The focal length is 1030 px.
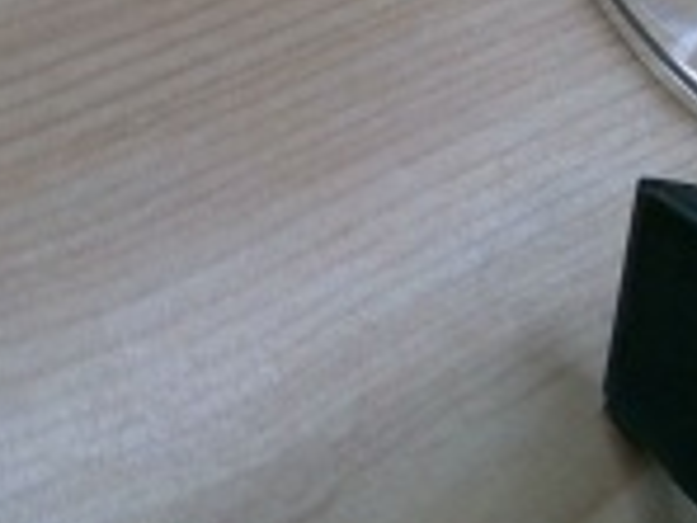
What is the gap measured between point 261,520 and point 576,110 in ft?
0.198

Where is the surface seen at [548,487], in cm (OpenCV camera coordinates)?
(1.8, 2.1, 10.6)

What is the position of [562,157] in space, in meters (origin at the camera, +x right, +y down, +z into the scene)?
(0.023, -0.012, 0.122)

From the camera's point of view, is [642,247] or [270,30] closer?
[642,247]

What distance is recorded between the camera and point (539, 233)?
0.386 feet

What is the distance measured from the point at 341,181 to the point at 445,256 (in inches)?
0.54

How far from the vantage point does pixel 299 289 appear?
110 mm

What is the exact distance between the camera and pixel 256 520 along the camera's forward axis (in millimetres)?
99

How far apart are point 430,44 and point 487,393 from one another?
4.3cm

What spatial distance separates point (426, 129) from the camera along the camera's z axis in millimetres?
120

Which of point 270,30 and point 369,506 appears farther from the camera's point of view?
point 270,30

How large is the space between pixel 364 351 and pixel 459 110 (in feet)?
0.105

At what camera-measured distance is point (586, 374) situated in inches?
4.41

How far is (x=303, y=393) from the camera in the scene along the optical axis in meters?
0.105

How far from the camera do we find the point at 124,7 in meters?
0.121

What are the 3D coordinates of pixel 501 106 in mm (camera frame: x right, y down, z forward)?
(17, -18, 124)

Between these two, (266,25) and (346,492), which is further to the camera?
(266,25)

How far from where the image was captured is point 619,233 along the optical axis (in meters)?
0.120

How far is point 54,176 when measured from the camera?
0.110 metres
